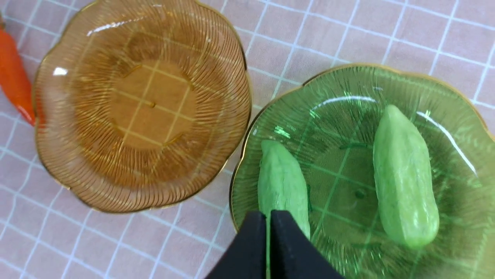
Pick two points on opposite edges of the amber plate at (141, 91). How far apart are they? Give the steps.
Actual span ≈ 24.0 cm
Edge pixels: (34, 106), (251, 106)
Apparent span = 251 − 34 = 217 px
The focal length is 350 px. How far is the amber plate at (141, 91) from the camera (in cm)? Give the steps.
Distance = focal length × actual span / apparent span = 350 × 24.0 / 217 = 38.7 cm
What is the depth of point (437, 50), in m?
0.365
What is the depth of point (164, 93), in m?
0.408
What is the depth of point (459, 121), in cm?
32.0
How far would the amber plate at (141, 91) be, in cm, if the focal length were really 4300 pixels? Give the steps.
Distance = focal length × actual span / apparent span = 4300 × 24.0 / 217 = 475.6 cm
